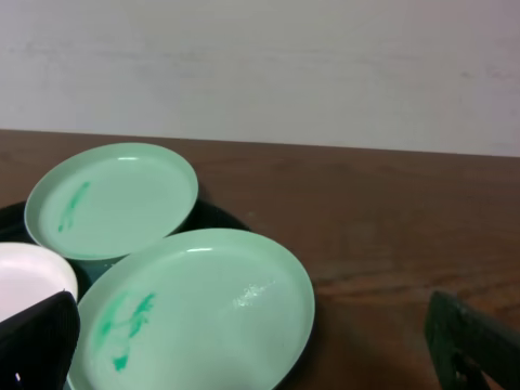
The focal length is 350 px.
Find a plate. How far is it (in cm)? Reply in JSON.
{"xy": [113, 199], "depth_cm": 40.6}
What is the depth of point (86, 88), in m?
0.60
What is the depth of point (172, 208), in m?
0.39
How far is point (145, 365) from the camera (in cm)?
24.4
